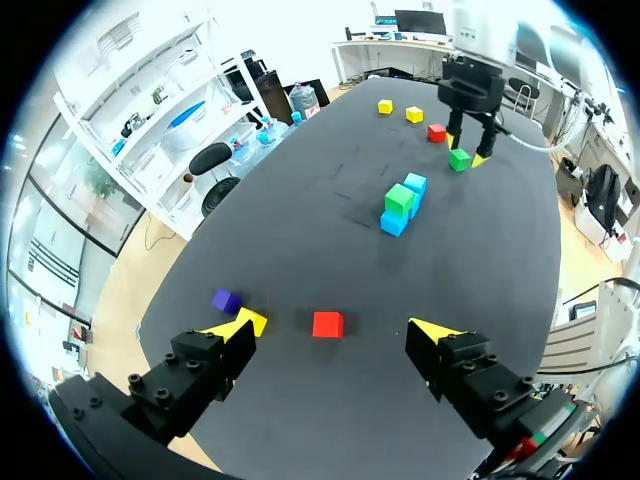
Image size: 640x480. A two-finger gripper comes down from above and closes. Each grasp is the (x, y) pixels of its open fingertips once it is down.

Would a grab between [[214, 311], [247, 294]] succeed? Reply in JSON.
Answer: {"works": true}

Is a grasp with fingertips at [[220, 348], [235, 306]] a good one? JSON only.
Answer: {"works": false, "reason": "finger_hits_object"}

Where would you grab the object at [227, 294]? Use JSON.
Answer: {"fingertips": [[223, 324], [236, 281]]}

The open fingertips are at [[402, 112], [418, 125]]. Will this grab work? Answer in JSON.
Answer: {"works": true}

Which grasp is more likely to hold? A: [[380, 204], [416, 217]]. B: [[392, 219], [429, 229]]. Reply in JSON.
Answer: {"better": "A", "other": "finger_hits_object"}

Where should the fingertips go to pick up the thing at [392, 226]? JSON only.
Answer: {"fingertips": [[370, 209], [430, 202]]}

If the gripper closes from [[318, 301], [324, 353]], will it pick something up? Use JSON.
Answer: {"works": true}

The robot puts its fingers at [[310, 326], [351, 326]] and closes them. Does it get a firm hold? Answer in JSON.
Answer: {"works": true}

